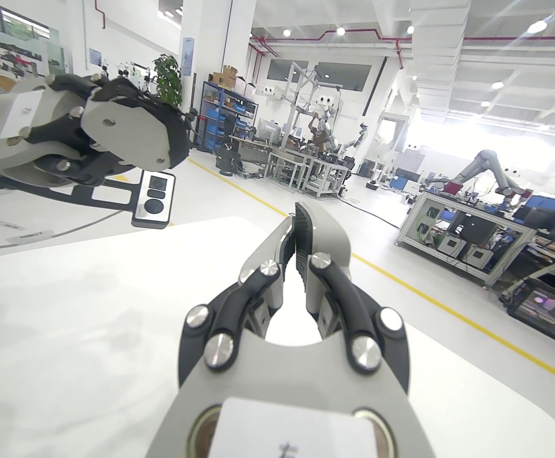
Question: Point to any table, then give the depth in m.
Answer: (86, 282), 0.4 metres

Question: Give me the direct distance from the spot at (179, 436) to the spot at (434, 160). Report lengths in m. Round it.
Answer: roughly 7.2 metres

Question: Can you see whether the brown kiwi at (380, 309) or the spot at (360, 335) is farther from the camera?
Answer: I don't see a brown kiwi.

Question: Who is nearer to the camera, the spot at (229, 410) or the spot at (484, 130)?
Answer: The spot at (229, 410) is nearer the lens.

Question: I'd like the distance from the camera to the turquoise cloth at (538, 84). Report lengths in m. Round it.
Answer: The camera can't see the turquoise cloth from here.

